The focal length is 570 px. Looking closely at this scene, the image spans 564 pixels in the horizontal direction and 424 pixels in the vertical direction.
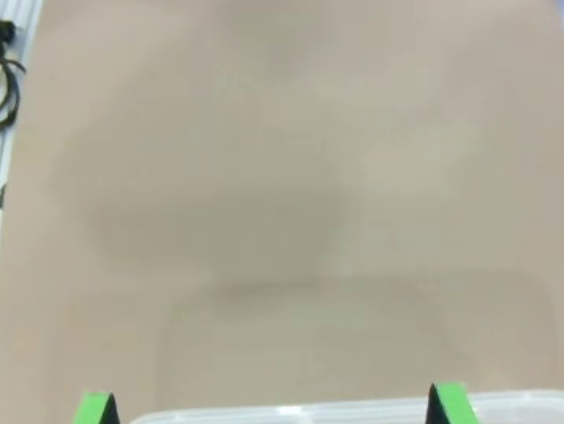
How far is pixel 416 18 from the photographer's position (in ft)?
1.870

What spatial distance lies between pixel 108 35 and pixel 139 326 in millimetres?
330

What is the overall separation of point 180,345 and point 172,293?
0.047 meters

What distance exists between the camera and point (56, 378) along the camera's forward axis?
1.557ft

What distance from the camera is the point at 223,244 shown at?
0.504 metres

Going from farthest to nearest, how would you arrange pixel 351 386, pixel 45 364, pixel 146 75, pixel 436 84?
pixel 146 75 → pixel 436 84 → pixel 45 364 → pixel 351 386

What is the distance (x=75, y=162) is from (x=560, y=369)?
0.492 metres

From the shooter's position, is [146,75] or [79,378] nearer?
[79,378]

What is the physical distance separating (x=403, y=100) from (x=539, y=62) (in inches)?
6.10

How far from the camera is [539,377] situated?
43.2cm

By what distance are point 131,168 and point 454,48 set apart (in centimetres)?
34.2

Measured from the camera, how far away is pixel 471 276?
0.470 metres

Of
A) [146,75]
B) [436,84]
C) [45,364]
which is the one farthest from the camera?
[146,75]

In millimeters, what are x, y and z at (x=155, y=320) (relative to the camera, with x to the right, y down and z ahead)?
(-109, 93, 485)

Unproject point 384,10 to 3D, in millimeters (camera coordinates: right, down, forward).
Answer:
(109, -213, 577)

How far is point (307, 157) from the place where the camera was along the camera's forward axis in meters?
0.525

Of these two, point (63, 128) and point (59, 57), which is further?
point (59, 57)

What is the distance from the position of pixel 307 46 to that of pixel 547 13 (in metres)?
0.268

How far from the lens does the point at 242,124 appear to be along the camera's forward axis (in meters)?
0.545

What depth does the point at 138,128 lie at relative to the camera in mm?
557

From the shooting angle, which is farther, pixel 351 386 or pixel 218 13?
pixel 218 13

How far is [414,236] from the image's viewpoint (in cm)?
48.8

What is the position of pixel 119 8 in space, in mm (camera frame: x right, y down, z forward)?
(-186, -236, 619)
